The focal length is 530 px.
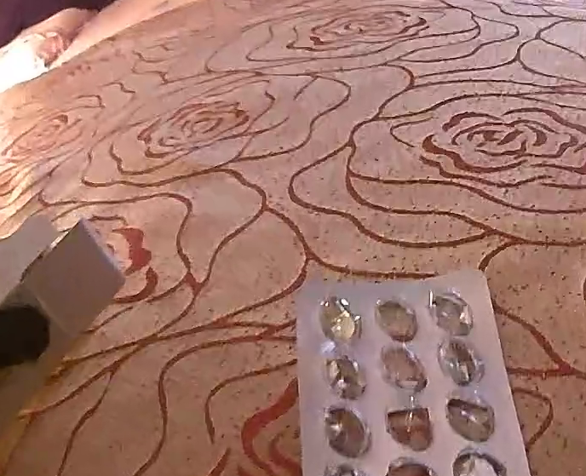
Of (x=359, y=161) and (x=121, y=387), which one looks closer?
(x=121, y=387)

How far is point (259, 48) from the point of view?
32.0 centimetres

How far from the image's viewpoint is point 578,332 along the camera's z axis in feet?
0.420

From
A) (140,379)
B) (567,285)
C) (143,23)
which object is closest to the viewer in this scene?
(567,285)

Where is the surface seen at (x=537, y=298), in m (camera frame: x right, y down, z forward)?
(0.070, 0.016, 0.140)

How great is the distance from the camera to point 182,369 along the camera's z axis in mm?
159

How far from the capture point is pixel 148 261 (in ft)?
0.656

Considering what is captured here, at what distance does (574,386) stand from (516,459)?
2.6cm

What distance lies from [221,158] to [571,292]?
158 millimetres

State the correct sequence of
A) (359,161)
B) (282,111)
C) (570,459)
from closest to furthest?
1. (570,459)
2. (359,161)
3. (282,111)

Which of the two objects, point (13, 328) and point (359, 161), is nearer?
point (13, 328)

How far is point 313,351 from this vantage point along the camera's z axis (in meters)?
0.149

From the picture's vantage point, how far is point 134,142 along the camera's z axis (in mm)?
274

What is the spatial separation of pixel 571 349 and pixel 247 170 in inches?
5.80

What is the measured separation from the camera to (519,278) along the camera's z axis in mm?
146

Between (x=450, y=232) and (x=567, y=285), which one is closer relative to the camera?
(x=567, y=285)

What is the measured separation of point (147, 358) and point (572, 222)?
5.81 inches

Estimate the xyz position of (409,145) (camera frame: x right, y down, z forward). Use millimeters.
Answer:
(45, -38, 206)

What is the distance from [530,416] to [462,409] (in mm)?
18

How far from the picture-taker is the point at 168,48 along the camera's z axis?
374mm

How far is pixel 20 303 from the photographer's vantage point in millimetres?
160

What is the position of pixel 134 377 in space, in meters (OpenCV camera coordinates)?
(-0.053, 0.042, 0.162)

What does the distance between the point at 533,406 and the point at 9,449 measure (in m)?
0.174
